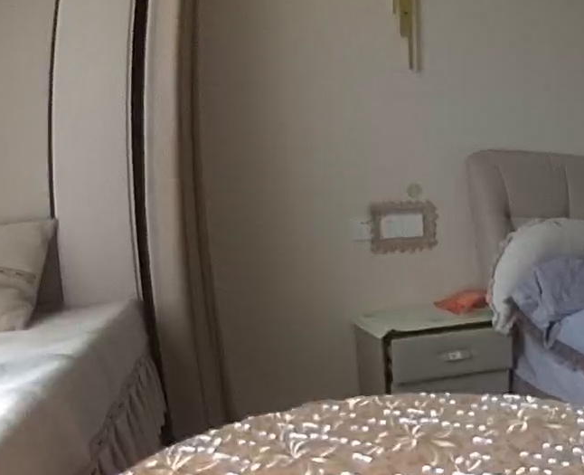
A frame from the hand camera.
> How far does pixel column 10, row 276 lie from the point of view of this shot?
Pixel column 10, row 276 appears at a camera distance of 1431 millimetres.
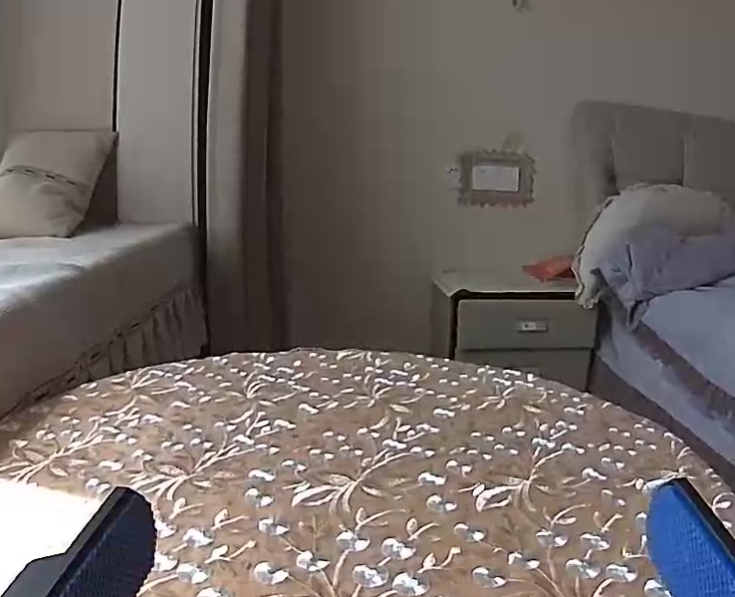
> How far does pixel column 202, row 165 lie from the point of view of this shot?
Pixel column 202, row 165 appears at a camera distance of 1647 millimetres.
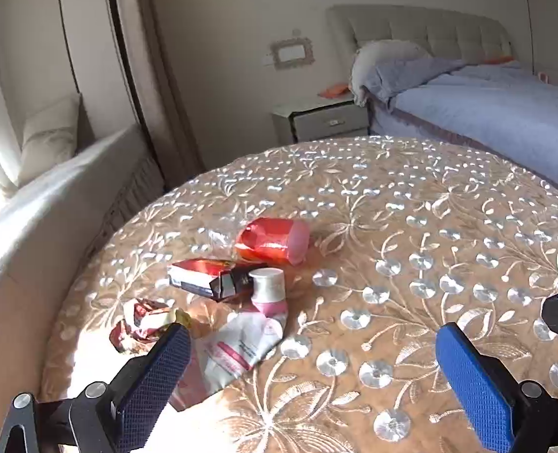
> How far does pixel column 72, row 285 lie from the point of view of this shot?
Pixel column 72, row 285 appears at a camera distance of 406 millimetres.
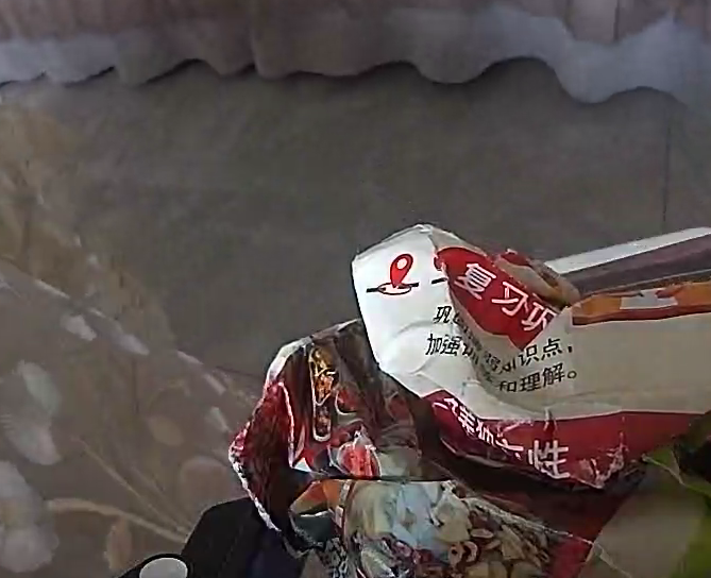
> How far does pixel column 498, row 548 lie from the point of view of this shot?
Pixel column 498, row 548 appears at a camera distance of 69 millimetres.
